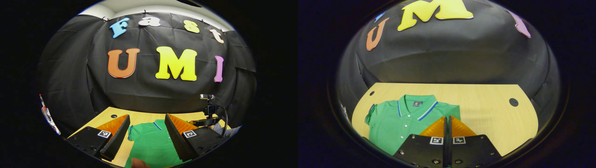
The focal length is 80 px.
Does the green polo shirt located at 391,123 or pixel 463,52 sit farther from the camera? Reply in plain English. Pixel 463,52.
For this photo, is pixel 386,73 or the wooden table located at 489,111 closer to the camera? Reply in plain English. That would be the wooden table located at 489,111.
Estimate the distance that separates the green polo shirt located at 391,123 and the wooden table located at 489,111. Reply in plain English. I'd say 13.7 inches.
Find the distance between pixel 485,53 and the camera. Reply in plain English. That's 9.7 inches.
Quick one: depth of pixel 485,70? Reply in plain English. Looks like 11.9 inches.
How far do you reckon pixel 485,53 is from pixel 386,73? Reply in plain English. Around 22.9 inches, point to point.
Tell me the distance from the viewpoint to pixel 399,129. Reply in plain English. Its depth is about 6.5 inches.
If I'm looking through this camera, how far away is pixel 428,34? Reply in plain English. 8.7 inches or so.
